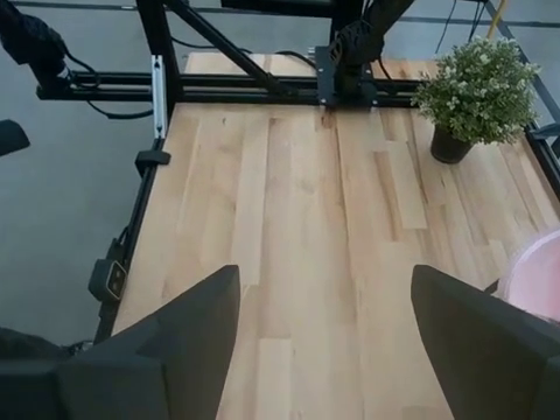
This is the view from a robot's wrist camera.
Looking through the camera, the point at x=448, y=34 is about 255 cm away.
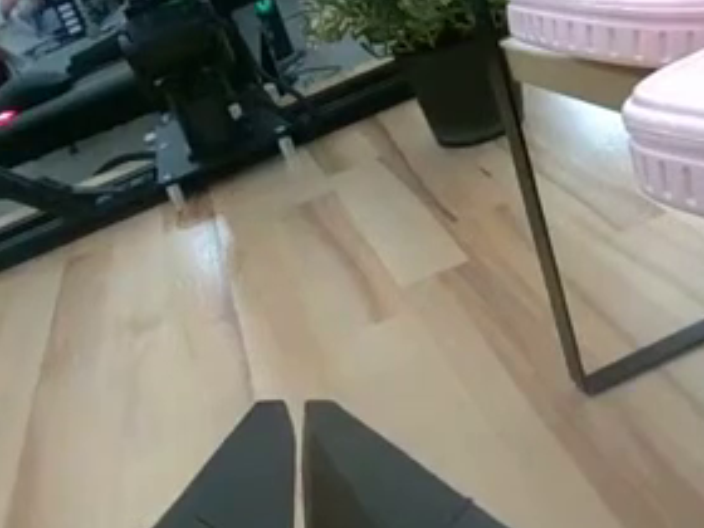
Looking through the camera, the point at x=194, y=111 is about 72 cm away.
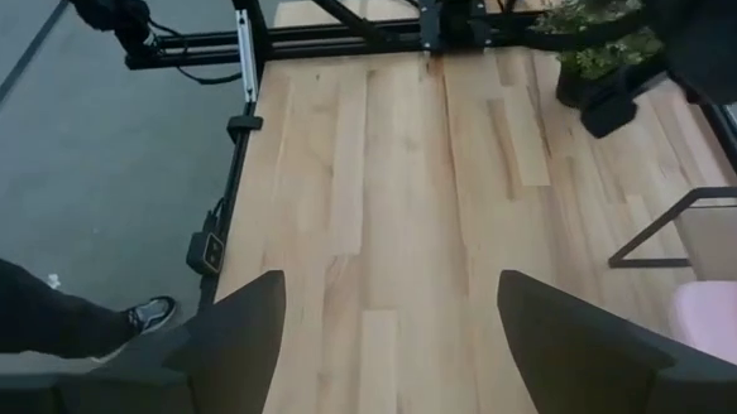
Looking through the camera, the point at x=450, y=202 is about 60 cm away.
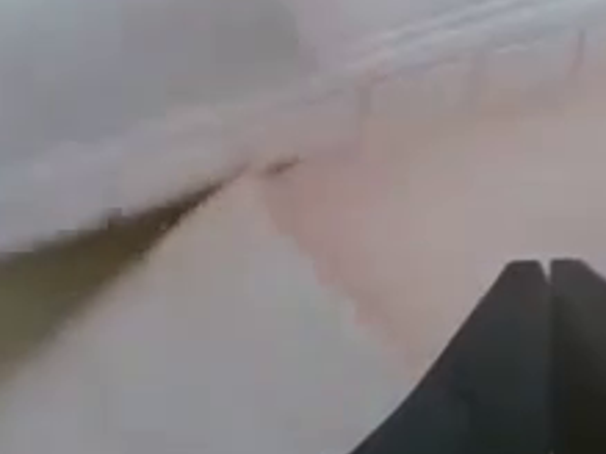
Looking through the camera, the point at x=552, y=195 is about 21 cm away.
